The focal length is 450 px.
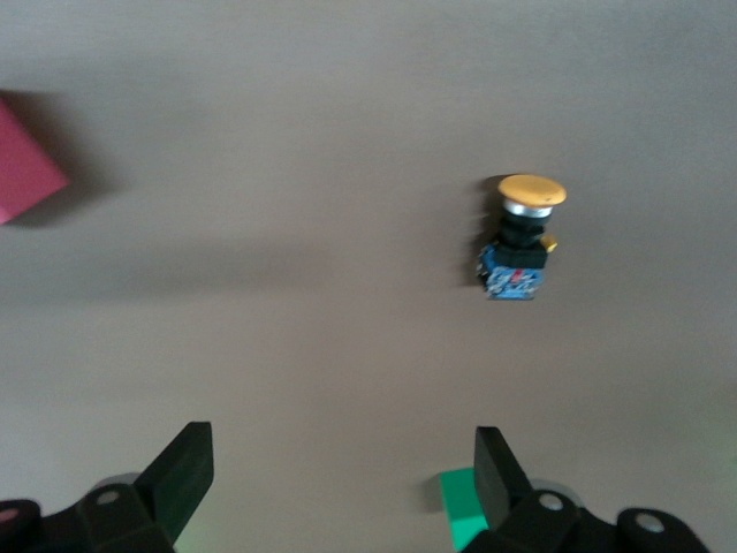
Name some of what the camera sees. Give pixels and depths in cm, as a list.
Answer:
- button [518, 242]: 28.0 cm

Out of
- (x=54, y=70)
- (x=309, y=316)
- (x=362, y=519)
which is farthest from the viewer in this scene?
(x=362, y=519)

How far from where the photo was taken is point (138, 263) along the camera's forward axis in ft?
0.973

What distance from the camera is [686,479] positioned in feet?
1.538

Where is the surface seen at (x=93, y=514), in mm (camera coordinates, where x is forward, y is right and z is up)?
(98, -61, -51)

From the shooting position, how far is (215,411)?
0.369 metres

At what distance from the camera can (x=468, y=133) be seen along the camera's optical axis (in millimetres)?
270

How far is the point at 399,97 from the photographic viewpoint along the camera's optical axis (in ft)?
0.844

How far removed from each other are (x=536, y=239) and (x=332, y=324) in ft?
0.507

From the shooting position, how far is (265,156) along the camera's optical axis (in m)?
0.268

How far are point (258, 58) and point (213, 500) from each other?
392 mm

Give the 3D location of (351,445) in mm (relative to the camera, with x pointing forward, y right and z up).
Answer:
(402, -18, -148)

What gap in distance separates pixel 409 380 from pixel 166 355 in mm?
191

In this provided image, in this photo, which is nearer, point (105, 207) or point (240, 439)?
point (105, 207)

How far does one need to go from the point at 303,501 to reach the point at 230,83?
38.0 cm

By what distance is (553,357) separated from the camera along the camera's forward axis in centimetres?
36.7

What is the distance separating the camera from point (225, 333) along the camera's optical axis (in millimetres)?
330

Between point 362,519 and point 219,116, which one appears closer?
point 219,116
